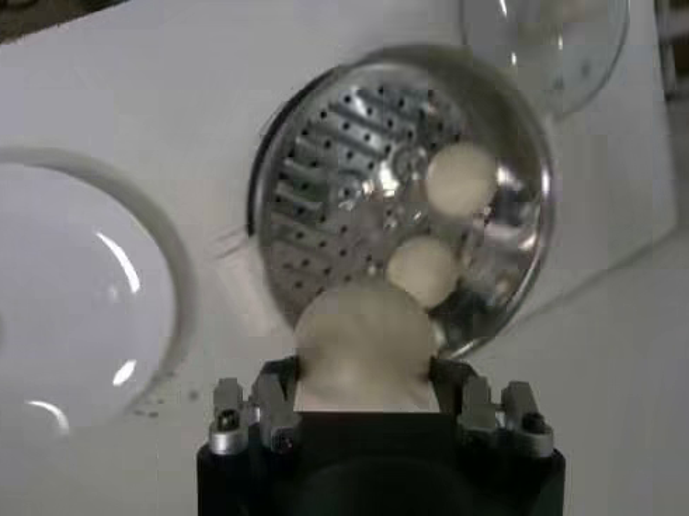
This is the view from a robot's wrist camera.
Question: Where along the depth axis is the spot at (150, 213), counting from the camera?
Answer: 0.542m

Question: As seen in the photo, which lies farther from the camera: the spot at (660, 108) or the spot at (125, 433)?
Answer: the spot at (660, 108)

Question: the depth at the spot at (396, 443)?
Answer: 0.152m

Question: From this vantage point, how far off is the spot at (190, 304)?
Answer: 0.581m

Question: Of the spot at (487, 108) and the spot at (167, 311), which lies nearer to the camera?
Answer: the spot at (487, 108)

Question: How long would a straight line from the spot at (487, 108) to the spot at (167, 311) be?
Answer: 0.430m

